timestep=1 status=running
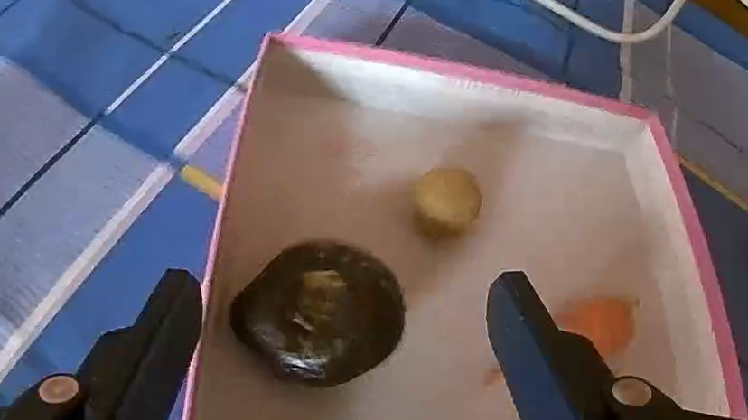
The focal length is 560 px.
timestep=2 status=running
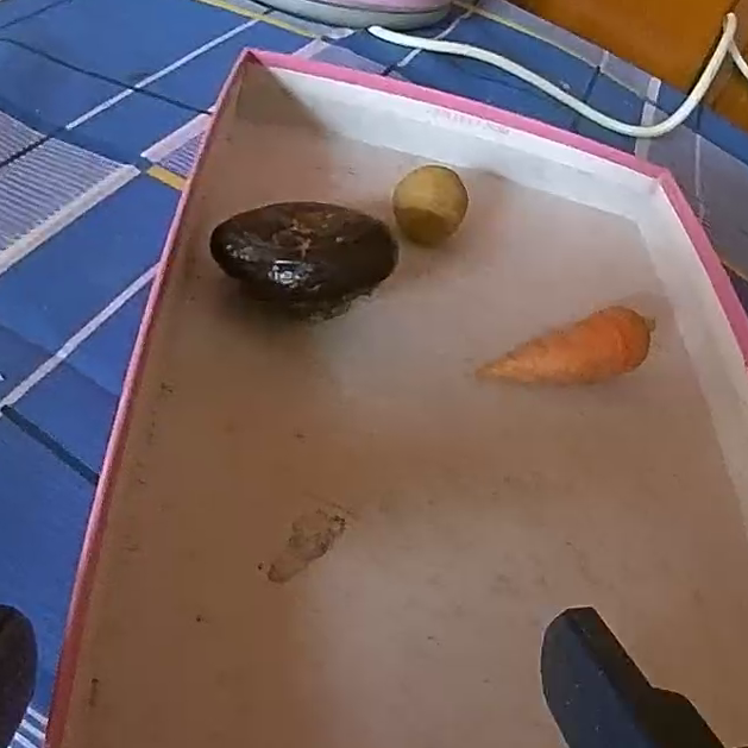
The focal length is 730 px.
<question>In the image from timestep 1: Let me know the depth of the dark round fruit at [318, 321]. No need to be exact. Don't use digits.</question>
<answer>fifteen centimetres</answer>
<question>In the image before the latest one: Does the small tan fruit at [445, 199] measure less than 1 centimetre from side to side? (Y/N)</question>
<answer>N</answer>
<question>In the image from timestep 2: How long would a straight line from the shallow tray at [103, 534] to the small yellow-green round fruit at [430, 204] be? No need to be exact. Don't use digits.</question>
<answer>sixteen centimetres</answer>
